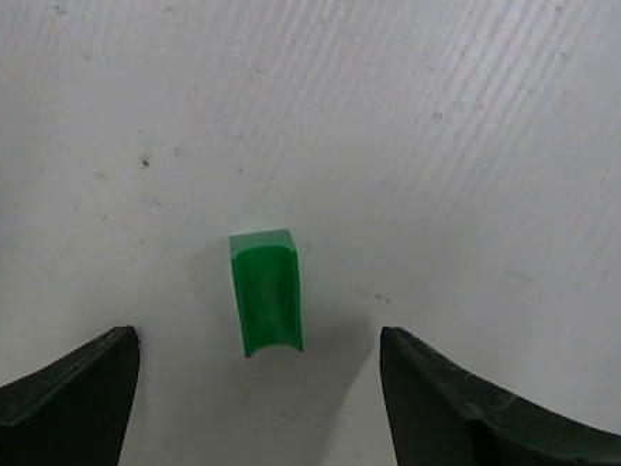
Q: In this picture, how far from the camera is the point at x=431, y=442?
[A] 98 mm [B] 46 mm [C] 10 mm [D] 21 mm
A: A
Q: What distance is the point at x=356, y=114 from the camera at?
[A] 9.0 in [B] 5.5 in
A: B
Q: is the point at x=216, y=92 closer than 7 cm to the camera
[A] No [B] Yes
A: A
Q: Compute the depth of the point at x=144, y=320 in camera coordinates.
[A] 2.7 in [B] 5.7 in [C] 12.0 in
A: B
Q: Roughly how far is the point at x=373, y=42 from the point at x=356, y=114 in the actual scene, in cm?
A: 1.7 cm
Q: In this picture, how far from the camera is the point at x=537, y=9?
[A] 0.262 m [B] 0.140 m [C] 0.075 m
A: B
